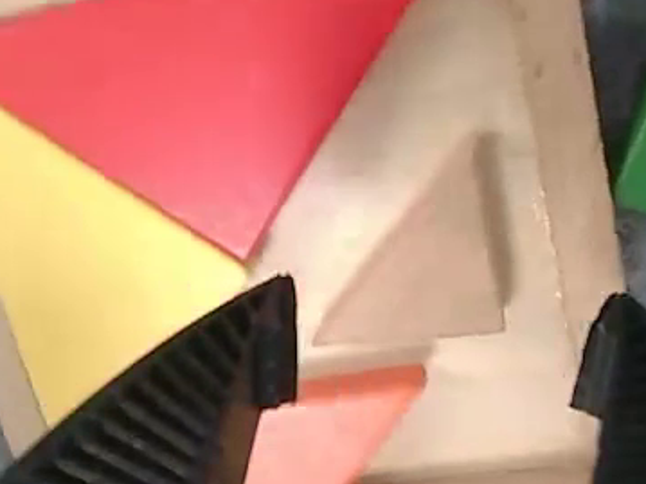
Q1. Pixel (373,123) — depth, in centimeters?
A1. 14.2

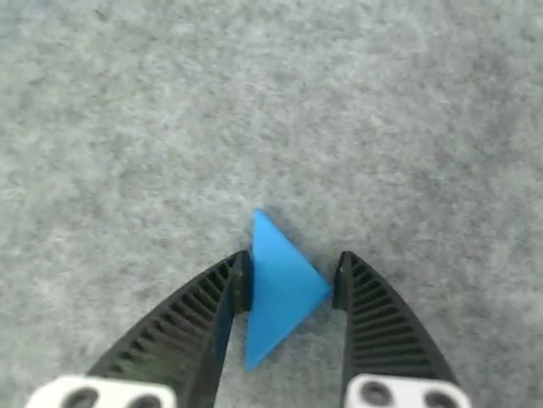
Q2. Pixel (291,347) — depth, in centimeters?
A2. 14.1

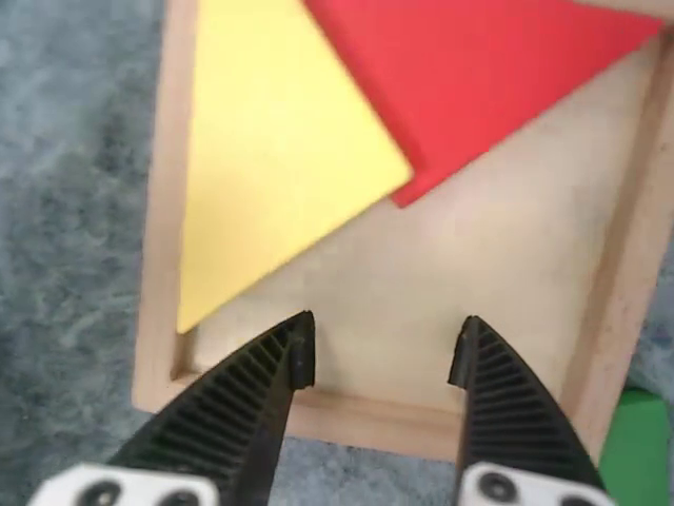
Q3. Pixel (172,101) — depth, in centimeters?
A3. 12.1

